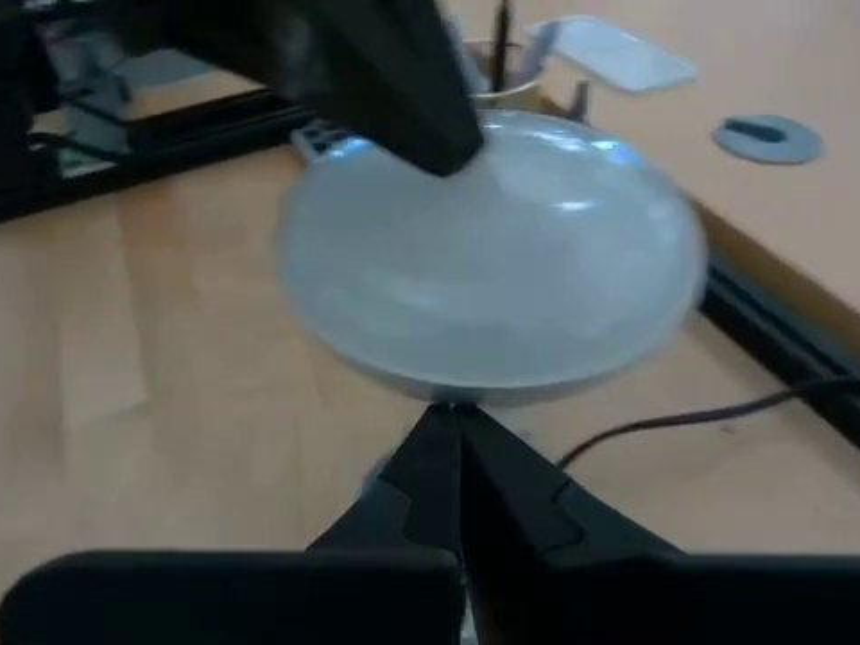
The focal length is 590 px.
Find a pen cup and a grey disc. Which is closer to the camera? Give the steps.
Pen cup: pixel (520, 97), depth ≈ 32.9 cm
Grey disc: pixel (758, 137), depth ≈ 44.9 cm
Depths: 32.9 < 44.9
Closer to the camera: pen cup
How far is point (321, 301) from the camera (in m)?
0.11
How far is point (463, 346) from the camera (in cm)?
10.8
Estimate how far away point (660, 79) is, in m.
0.52
